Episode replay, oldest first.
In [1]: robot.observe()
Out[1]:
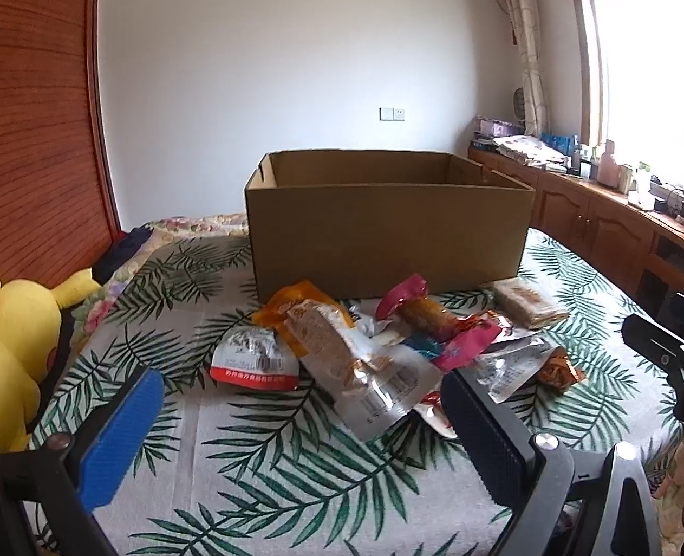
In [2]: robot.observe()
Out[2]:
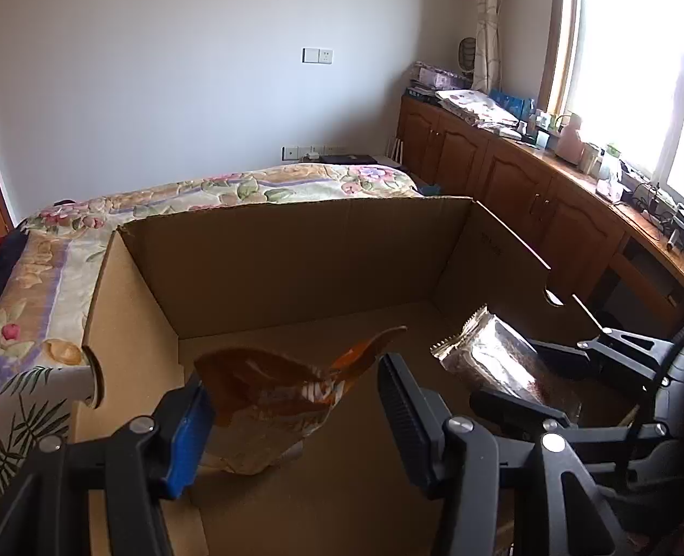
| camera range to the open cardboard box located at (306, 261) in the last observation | 26.6cm |
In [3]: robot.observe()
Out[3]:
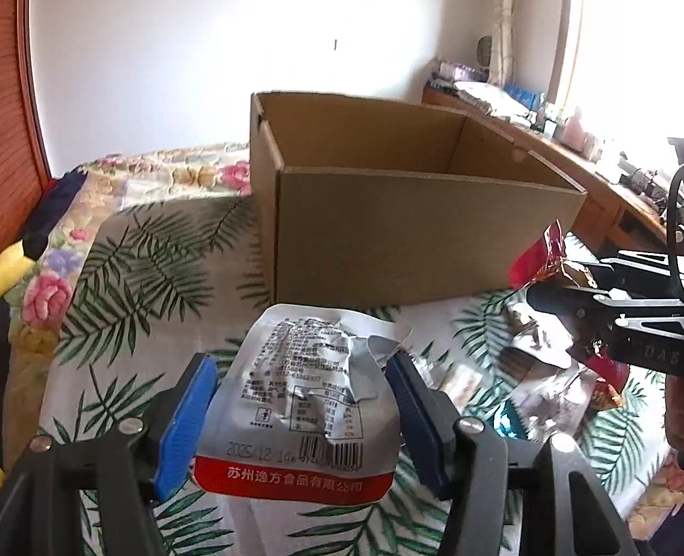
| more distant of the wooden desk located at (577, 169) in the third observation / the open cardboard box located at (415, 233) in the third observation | the wooden desk |
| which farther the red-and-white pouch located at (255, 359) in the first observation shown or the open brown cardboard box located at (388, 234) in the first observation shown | the open brown cardboard box |
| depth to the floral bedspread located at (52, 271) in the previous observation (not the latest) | 57.8cm |
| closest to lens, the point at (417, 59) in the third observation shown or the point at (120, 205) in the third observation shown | the point at (120, 205) in the third observation shown |
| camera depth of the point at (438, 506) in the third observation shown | 15.9cm |
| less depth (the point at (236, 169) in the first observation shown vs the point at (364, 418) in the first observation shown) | the point at (364, 418) in the first observation shown |
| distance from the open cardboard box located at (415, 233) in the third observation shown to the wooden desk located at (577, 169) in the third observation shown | 138.0cm |
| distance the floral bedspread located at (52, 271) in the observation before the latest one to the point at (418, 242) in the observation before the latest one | 81.4cm |
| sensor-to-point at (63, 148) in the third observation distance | 139.2cm |
